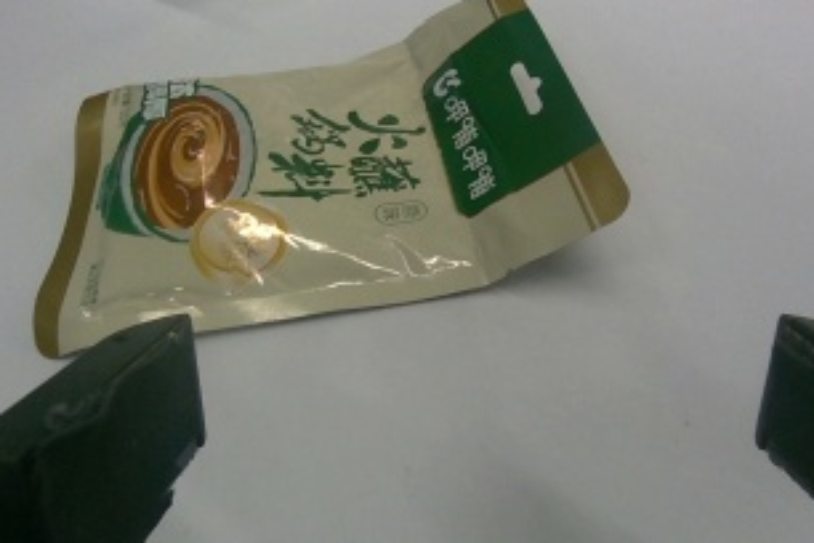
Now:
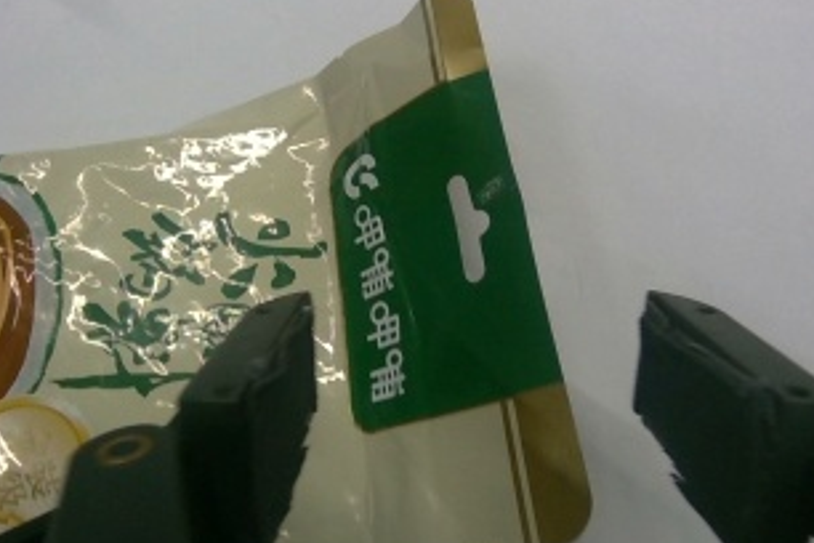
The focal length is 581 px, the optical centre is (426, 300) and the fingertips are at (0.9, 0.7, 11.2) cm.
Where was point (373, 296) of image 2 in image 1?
[464, 145]
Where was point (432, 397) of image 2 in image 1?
[515, 181]
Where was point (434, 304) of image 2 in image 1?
[508, 134]
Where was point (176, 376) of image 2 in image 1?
[338, 191]
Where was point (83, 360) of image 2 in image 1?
[274, 182]
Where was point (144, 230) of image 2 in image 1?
[303, 116]
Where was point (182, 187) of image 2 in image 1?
[323, 96]
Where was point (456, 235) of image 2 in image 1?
[518, 93]
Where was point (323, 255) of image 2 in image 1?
[423, 133]
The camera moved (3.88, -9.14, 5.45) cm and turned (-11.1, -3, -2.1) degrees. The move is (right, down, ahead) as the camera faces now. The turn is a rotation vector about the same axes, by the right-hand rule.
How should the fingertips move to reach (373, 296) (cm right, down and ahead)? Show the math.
In image 1: (464, 145)
Lens distortion: small
With the camera's turn undone = (464, 145) rotated by (11.1, 3, 2.1) degrees = (507, 17)
Shift in y = 17 - 296 = -279 px
Pixels from centre = 17 - 300 = -283 px
Depth = (focal length × move down - pixels from centre × move ahead) / shift = (581 × (-9.14) - (-283) × 5.45) / (-279) = (-5310.34 - (-1542.35)) / (-279) = -3767.99 / (-279) = 13.5 cm
Right of the camera = (x - centre x) × depth / focal length = (373 - 426) × 13.5 / 581 = -1.2 cm
Down from the camera = (y - centre y) × depth / focal length = (296 - 300) × 13.5 / 581 = -0.1 cm
Offset = (right, down, depth) - fingertips = (-1.2, -0.1, 13.5) - (0.9, 0.7, 11.2) = (-2.1, -0.8, 2.3) cm
Between the fingers? no
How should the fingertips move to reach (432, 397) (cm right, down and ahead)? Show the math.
In image 1: (515, 181)
Lens distortion: small
With the camera's turn undone = (515, 181) rotated by (11.1, 3, 2.1) degrees = (560, 60)
Shift in y = 60 - 397 = -337 px
Pixels from centre = 60 - 300 = -240 px
Depth = (focal length × move down - pixels from centre × move ahead) / shift = (581 × (-9.14) - (-240) × 5.45) / (-337) = (-5310.34 - (-1308)) / (-337) = -4002.34 / (-337) = 11.9 cm
Right of the camera = (x - centre x) × depth / focal length = (432 - 426) × 11.9 / 581 = 0.1 cm
Down from the camera = (y - centre y) × depth / focal length = (397 - 300) × 11.9 / 581 = 2.0 cm
Offset = (right, down, depth) - fingertips = (0.1, 2.0, 11.9) - (0.9, 0.7, 11.2) = (-0.8, 1.3, 0.7) cm
Between the fingers? maybe
